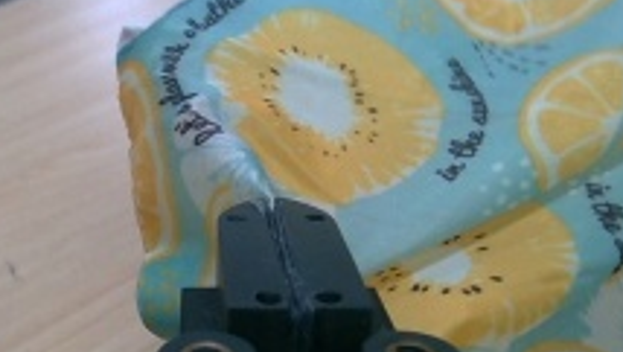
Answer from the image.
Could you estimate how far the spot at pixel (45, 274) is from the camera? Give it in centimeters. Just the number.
26

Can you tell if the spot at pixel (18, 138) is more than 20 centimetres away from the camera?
Yes

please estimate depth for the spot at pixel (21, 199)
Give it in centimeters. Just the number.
30

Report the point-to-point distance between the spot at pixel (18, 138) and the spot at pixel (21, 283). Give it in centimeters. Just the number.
12

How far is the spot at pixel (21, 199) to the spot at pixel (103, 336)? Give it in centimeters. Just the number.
11

